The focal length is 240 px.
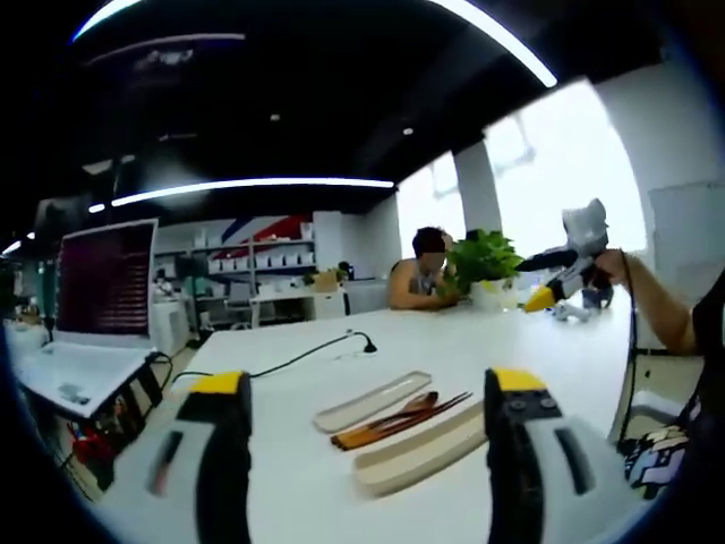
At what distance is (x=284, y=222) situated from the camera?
196.11 inches

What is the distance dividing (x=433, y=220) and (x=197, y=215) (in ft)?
15.554

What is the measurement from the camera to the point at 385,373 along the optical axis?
47.9 centimetres

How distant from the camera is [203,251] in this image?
13.308 ft

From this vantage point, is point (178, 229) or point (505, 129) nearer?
point (505, 129)

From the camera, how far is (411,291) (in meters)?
1.445

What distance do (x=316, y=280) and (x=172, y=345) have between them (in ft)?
7.645

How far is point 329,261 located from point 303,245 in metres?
0.677

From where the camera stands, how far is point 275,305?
3.687 metres

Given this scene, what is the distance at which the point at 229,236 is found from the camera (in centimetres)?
438.9

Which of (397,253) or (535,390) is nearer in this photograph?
(535,390)

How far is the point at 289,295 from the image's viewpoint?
2.903 meters

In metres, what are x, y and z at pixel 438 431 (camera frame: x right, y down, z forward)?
(0.090, 0.208, 0.242)

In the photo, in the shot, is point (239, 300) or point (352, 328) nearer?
point (352, 328)

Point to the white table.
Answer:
(340,489)

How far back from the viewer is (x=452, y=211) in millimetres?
3326

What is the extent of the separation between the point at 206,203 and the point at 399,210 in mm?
4086

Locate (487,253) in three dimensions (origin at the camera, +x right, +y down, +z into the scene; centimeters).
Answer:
(52.5, -6.7, 95.5)
